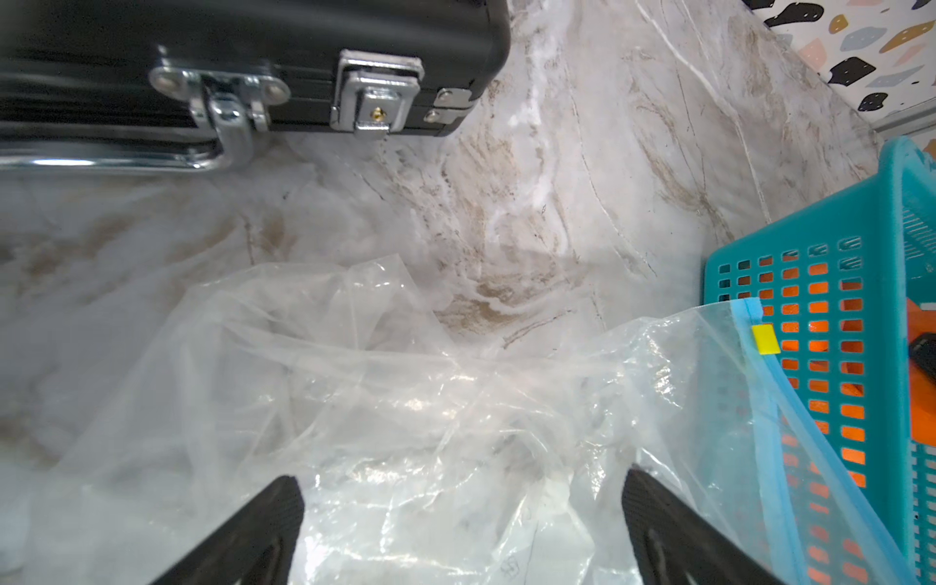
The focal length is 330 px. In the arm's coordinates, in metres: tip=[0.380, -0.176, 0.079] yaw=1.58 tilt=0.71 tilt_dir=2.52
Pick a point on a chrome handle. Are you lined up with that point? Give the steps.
Chrome handle: pixel (95, 155)
Going straight down, the gripper lands at: (399, 431)
Offset right in the picture: about -0.104 m
Offset up in the picture: about 0.096 m
Picture right, in the arm's axes = (cos(yaw), sin(yaw)) = (cos(1.58), sin(1.58)) = (-0.009, 1.000)
Picture up, in the arm's axes = (-sin(yaw), cos(yaw)) = (-1.000, -0.009)
Move = offset right * picture right + offset up * picture up = -0.104 * (-0.009, 1.000) + 0.096 * (-1.000, -0.009) = (-0.095, -0.105) m
New position = tip + move = (0.380, -0.176) + (-0.095, -0.105) = (0.285, -0.281) m
Distance to move = sqrt((-0.095)^2 + (-0.105)^2) = 0.142 m
Lined up (within 0.02 m)? 0.142 >= 0.02, so no
